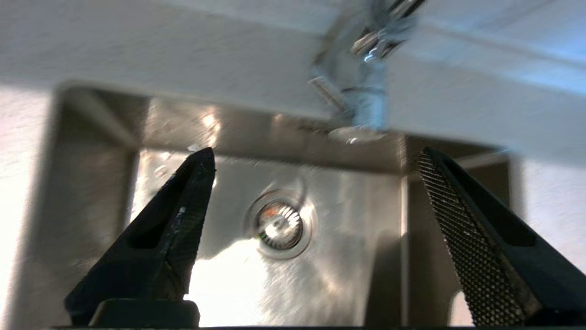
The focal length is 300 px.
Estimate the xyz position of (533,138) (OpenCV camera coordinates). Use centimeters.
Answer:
(35.2, -4.6, 43.1)

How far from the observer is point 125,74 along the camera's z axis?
0.279 meters

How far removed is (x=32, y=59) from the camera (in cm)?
25.9

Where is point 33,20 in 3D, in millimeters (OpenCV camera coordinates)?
(-230, -132, 262)

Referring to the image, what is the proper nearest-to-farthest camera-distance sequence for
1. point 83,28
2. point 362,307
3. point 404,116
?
point 83,28 → point 404,116 → point 362,307

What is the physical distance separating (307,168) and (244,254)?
0.587 ft

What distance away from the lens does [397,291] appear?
1.729 feet

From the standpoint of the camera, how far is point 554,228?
0.407 metres

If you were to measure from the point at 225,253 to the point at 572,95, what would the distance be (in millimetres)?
573

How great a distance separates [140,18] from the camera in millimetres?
287

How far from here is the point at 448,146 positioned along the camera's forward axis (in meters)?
0.400

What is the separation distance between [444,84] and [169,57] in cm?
34.3

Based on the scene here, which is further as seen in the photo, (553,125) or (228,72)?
(553,125)

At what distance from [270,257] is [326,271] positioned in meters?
0.101

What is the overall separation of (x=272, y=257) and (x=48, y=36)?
0.394 m

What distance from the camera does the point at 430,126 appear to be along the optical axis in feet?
1.267

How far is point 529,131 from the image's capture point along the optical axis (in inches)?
16.96

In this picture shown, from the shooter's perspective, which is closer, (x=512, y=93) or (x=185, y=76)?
(x=185, y=76)

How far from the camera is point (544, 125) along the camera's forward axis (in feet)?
1.428

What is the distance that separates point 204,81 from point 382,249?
415 millimetres

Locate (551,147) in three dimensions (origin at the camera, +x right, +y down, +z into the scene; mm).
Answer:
(379, -32, 431)

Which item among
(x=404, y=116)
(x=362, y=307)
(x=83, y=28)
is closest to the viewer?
(x=83, y=28)

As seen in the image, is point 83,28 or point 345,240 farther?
point 345,240
